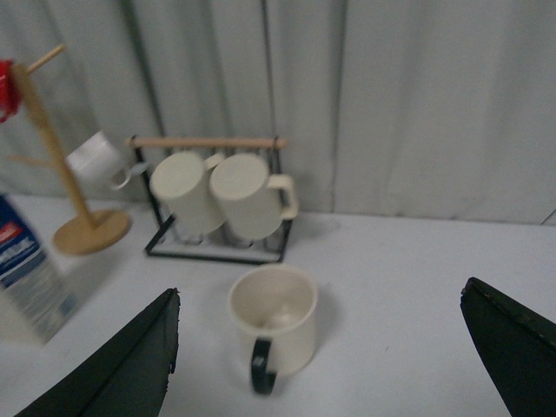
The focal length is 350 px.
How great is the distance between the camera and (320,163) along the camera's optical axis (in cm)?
53.9

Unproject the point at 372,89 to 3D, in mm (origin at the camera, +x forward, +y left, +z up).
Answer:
(441, -120, 158)

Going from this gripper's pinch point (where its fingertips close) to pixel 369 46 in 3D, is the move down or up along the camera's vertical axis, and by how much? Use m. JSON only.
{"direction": "up", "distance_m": 0.220}

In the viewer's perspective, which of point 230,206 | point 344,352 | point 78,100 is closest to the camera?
point 344,352

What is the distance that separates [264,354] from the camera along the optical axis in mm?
320

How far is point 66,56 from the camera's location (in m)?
0.51

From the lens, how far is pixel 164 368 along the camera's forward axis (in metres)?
0.09

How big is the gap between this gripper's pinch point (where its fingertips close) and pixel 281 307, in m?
0.35

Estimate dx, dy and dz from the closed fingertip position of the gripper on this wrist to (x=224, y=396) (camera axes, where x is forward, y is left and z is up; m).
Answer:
(0.263, 0.065, -0.172)

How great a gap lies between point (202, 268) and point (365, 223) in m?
0.28

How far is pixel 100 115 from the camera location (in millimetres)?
559

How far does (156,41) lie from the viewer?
1.547 ft

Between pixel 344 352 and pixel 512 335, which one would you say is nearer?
pixel 512 335

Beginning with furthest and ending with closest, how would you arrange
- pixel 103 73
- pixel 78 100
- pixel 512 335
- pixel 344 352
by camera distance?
pixel 78 100
pixel 103 73
pixel 344 352
pixel 512 335

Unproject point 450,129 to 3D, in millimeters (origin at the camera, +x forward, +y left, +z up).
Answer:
(462, -231, 111)

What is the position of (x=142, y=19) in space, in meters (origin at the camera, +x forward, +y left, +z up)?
(0.462, 0.184, 0.261)

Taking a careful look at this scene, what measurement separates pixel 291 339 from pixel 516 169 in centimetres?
39.8

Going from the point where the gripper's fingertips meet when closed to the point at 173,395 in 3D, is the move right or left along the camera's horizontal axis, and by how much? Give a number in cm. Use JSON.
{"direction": "left", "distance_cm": 12.0}

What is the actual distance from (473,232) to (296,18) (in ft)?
1.36

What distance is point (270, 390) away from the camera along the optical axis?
348 mm

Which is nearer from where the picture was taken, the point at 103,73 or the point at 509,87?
the point at 509,87

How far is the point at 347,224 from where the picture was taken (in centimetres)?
59.1

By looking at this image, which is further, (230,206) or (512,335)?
(230,206)

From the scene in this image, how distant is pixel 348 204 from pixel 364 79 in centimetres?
21.9

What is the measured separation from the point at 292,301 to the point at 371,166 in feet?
0.78

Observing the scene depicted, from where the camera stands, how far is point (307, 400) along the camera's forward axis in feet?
1.16

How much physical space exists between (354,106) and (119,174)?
405 millimetres
